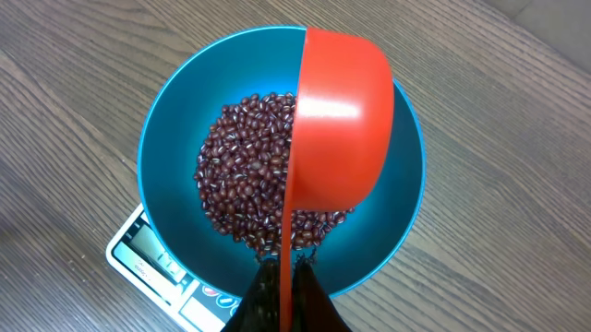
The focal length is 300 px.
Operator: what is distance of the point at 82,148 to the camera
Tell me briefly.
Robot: 10.7 in, roughly.
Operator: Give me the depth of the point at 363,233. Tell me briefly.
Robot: Roughly 8.1 in from the viewpoint.
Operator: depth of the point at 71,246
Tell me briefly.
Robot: The point at 71,246 sits about 10.0 in away.
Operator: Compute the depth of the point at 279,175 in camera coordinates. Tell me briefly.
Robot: The camera is 8.4 in from the point at 279,175.
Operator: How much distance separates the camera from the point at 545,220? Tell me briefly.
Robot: I'd estimate 10.9 in.
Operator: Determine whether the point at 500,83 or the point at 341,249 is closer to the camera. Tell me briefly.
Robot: The point at 341,249 sits closer.
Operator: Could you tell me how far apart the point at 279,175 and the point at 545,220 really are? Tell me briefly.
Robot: About 10.1 in, straight-line.
